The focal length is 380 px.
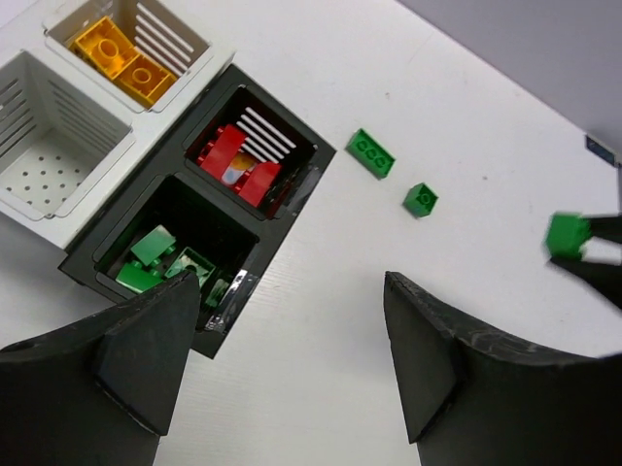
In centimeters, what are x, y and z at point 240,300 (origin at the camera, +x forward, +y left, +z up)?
(25.8, 4.3, -4.3)

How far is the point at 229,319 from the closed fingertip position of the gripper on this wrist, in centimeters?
11.8

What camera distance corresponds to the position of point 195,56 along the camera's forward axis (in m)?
0.298

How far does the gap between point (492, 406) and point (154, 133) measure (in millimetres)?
249

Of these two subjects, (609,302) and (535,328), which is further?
(535,328)

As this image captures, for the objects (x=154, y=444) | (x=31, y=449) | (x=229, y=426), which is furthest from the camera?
(x=229, y=426)

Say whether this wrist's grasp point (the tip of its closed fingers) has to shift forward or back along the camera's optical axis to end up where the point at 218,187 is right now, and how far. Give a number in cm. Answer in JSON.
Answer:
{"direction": "forward", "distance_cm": 11.4}

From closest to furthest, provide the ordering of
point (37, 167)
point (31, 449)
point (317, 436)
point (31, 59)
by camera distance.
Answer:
point (31, 449) → point (31, 59) → point (37, 167) → point (317, 436)

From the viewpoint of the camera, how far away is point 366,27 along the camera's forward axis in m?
0.536

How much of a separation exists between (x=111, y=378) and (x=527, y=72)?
30.64 inches

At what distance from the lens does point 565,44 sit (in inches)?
23.13

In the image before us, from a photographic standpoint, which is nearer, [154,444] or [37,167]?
[154,444]

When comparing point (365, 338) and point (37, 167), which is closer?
point (37, 167)

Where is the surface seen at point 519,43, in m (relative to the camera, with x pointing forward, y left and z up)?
(0.601, -0.344, 0.308)

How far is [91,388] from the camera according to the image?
0.075 m

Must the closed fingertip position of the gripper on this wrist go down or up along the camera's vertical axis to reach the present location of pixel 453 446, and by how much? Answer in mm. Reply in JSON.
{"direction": "down", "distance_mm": 27}

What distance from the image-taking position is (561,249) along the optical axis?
0.305m

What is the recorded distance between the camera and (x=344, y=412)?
1.374 feet

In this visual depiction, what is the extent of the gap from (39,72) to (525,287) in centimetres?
64.9

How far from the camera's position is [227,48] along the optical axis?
287 millimetres

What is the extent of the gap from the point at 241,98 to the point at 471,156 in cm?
42.5

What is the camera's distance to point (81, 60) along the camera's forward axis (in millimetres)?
239

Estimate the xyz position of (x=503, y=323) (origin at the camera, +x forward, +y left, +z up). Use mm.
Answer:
(551, -291, -127)

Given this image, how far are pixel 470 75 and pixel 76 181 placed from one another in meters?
0.598

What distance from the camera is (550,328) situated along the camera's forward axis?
1.969 ft

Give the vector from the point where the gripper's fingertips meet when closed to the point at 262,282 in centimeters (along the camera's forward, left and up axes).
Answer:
(25.5, 3.8, -3.2)

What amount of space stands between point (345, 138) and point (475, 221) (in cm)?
24.2
